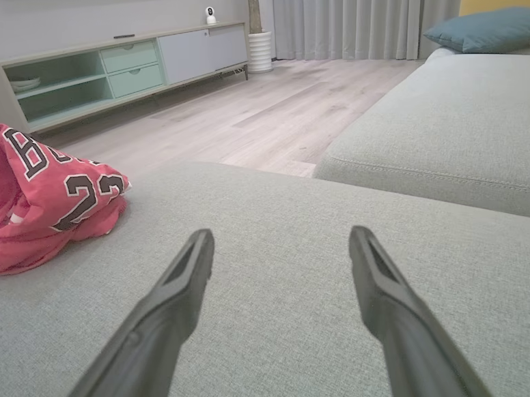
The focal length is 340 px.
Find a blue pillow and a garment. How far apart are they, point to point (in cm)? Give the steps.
Blue pillow: at (505, 26), depth ≈ 132.6 cm
Garment: at (33, 202), depth ≈ 32.1 cm
Gap in the image plane ≈ 137.9 cm
Depth gap = 132.6 - 32.1 = 100.5 cm
Straight-line distance = √(gap in the image plane² + depth gap²) = √(137.9² + 100.5²) = 170.6 cm
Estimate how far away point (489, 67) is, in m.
1.048
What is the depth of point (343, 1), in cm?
345.7
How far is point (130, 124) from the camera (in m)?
2.242
